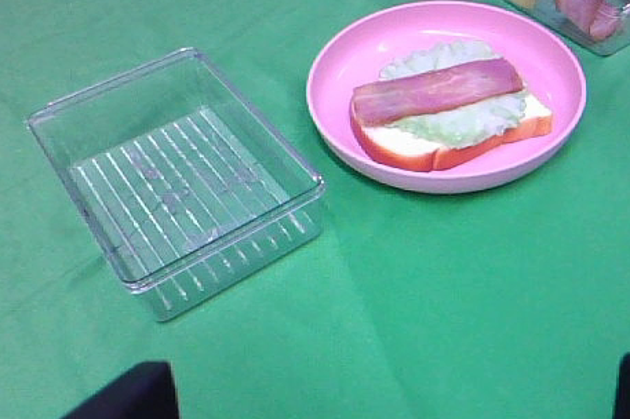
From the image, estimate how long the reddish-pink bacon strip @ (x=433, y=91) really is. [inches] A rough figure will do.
5 inches
